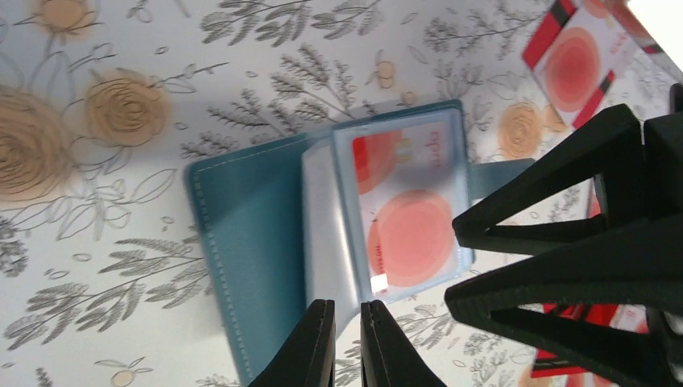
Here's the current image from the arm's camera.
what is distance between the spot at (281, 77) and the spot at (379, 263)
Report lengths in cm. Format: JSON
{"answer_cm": 10.3}
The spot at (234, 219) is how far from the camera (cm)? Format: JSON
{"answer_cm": 13.9}
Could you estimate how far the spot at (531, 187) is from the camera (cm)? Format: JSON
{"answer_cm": 13.7}
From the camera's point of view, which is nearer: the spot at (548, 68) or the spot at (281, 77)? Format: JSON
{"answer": "spot at (281, 77)"}
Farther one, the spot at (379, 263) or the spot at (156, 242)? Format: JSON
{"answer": "spot at (379, 263)"}
